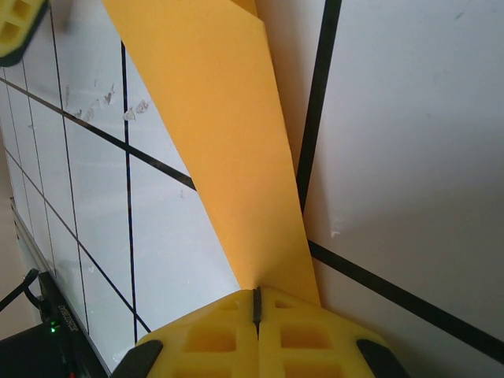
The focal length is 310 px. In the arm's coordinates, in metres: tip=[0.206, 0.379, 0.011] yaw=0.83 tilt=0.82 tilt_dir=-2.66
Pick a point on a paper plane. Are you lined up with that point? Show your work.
Paper plane: pixel (229, 142)
Going straight down, the gripper lands at: (267, 301)
Gap right in the image ≈ -0.007 m
Gap up in the image ≈ 0.049 m
Image right, in the arm's axes = (cos(yaw), sin(yaw)) = (cos(0.83), sin(0.83)) = (0.675, 0.738)
Image up, in the arm's axes = (-sin(yaw), cos(yaw)) = (-0.738, 0.675)
Move = gap right · image right + gap up · image up = -0.007 · (0.675, 0.738) + 0.049 · (-0.738, 0.675) = (-0.041, 0.028) m
Goal = tip + move = (0.206, 0.379) + (-0.041, 0.028) = (0.165, 0.407) m
Distance to move = √((-0.041)² + 0.028²) = 0.050 m
Lined up (within 0.02 m)? 0.050 ≥ 0.02, so no
